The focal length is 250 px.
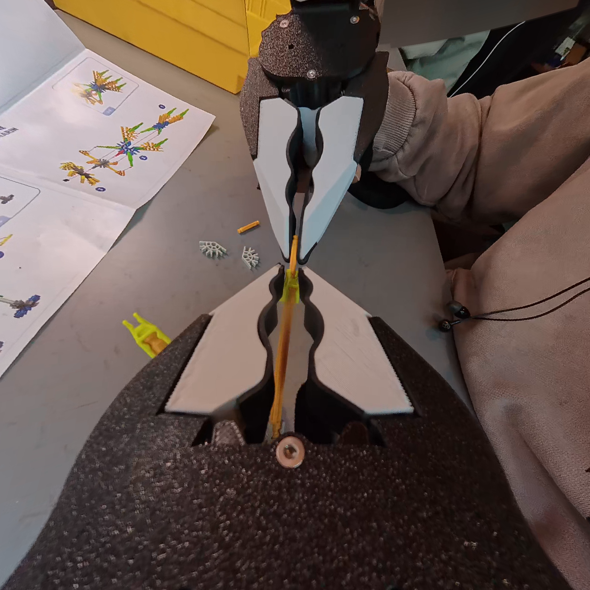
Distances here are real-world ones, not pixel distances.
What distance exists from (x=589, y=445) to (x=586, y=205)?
17.4 cm

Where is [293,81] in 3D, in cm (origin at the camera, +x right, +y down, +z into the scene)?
(-0.1, -13.1, 15.2)

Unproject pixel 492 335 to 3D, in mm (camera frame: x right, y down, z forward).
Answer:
(167, 34, 209)

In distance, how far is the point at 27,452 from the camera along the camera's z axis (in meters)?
0.118

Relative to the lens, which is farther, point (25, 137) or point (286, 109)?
point (25, 137)

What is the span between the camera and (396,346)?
0.083 metres

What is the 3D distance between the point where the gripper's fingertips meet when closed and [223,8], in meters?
0.364

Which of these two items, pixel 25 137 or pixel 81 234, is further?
pixel 25 137

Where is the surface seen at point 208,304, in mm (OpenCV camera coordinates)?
(-65, 7, 185)

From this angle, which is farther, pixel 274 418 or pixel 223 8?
pixel 223 8

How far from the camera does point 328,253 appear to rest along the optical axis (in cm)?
25.2

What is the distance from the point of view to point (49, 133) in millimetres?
222

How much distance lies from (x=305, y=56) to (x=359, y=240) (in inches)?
6.59

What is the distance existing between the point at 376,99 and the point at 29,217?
0.814 feet

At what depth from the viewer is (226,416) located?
6.4 centimetres

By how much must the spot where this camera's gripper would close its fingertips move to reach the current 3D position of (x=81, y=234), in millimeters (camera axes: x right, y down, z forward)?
(-158, -30, 31)

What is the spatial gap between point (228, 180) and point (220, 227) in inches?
2.82

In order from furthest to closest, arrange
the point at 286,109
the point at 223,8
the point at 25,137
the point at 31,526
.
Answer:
the point at 223,8 > the point at 25,137 > the point at 286,109 > the point at 31,526

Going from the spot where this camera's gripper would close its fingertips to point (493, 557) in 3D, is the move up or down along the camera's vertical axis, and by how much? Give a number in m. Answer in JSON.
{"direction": "down", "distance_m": 0.056}

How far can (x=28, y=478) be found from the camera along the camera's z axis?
0.114 meters

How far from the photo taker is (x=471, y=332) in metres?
0.223

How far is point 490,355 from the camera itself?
8.08 inches

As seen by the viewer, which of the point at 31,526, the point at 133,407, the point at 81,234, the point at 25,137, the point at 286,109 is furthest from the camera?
the point at 25,137

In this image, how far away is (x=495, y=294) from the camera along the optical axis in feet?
0.727

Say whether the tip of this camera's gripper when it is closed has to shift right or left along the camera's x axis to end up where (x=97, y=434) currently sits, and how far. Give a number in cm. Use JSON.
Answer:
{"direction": "left", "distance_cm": 4.7}

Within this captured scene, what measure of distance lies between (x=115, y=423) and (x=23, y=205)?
220mm

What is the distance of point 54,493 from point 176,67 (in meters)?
0.493
